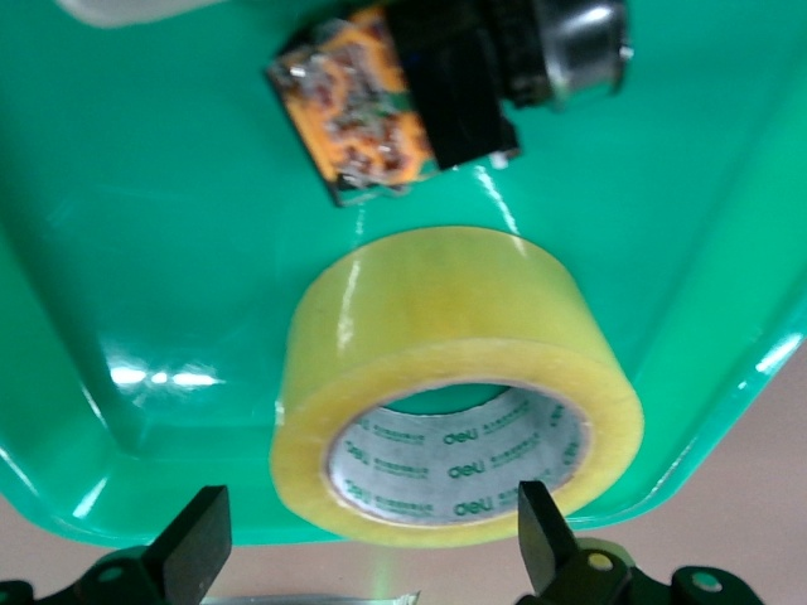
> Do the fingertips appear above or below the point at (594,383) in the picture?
below
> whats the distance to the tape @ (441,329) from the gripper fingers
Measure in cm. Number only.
7.3
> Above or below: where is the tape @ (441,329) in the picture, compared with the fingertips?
above
